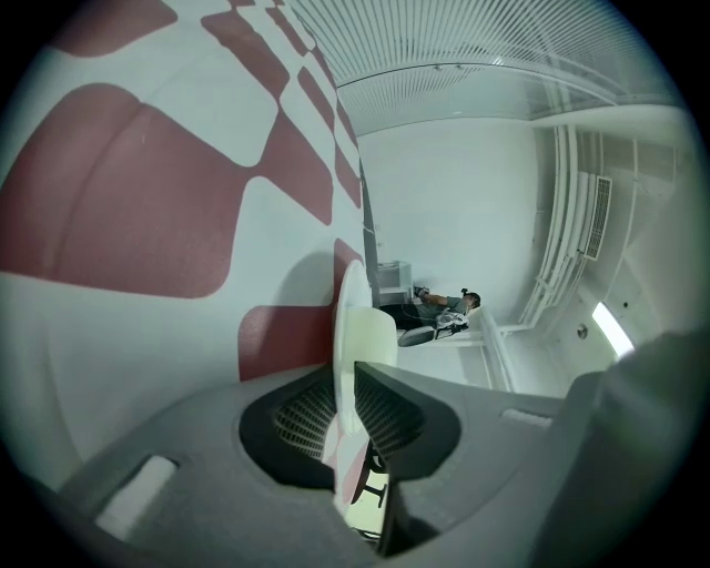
distance camera to point (446, 327) - 5.5 feet
distance camera to point (382, 134) - 4.8 feet
distance camera to point (401, 199) - 6.1 feet
distance camera to point (405, 230) - 6.8 feet
distance camera to point (405, 250) - 7.4 feet
